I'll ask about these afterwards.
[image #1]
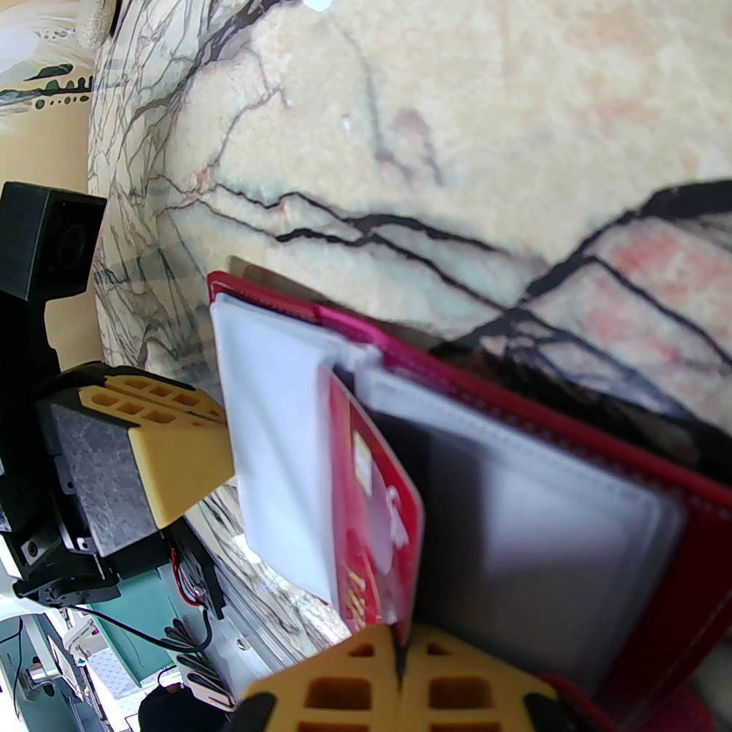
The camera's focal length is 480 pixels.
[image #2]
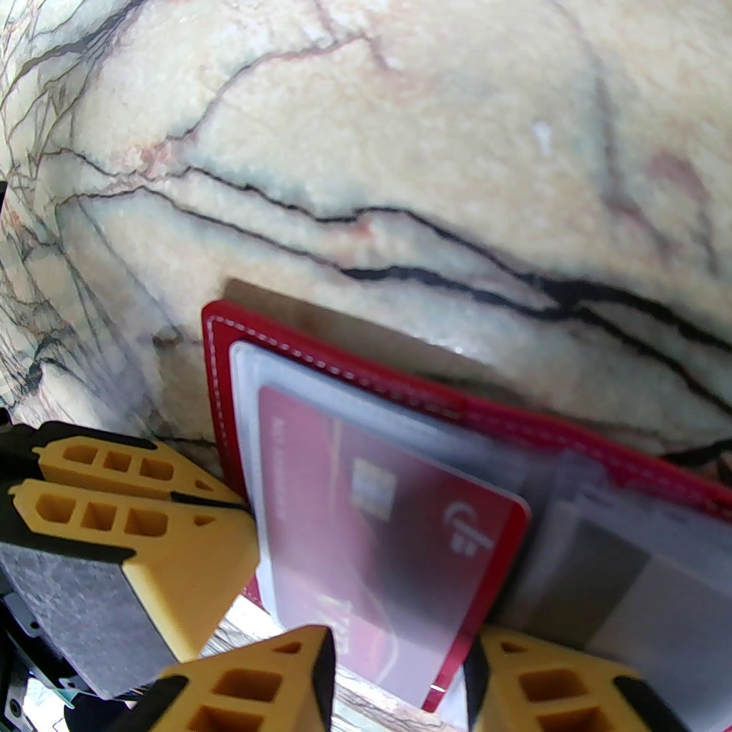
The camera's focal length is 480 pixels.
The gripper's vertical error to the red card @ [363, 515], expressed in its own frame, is 0.8 inches up.
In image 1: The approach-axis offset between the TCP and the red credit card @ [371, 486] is 0.5 inches.
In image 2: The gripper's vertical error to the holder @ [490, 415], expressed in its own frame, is 1.8 inches up.
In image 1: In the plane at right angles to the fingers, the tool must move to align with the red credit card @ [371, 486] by 0.3 inches left and 1.0 inches up.
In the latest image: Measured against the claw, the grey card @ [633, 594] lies right.
